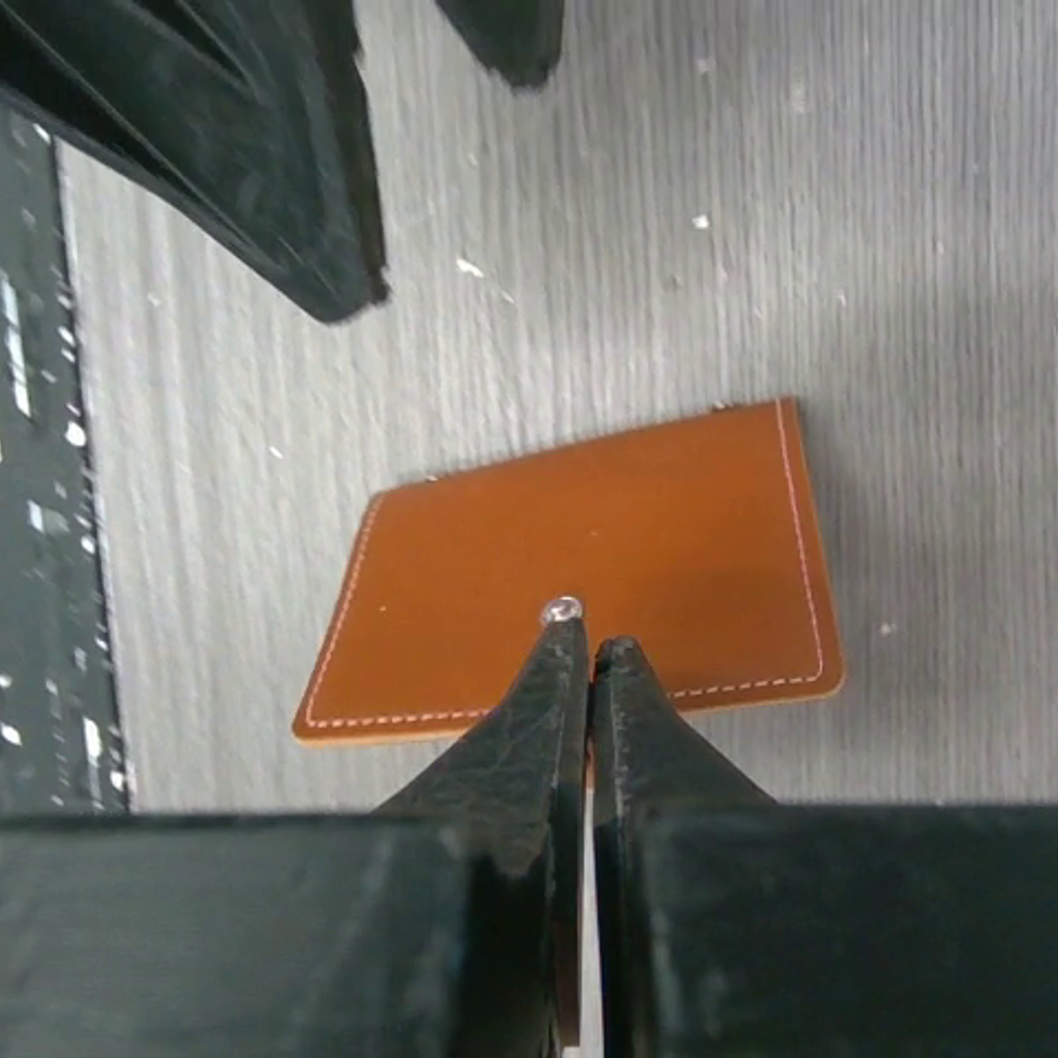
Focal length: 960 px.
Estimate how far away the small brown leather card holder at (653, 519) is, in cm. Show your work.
Real size ~ 10.1 cm
Edges: (328, 631), (820, 544)
Size in pixels = sqrt((820 - 328)**2 + (631 - 544)**2) = 500 px
Distance from the camera = focal length * real size / size in pixels = 960 * 10.1 / 500 = 19.4 cm
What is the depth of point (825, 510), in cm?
22.4
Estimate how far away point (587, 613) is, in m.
0.185
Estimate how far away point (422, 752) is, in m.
0.256
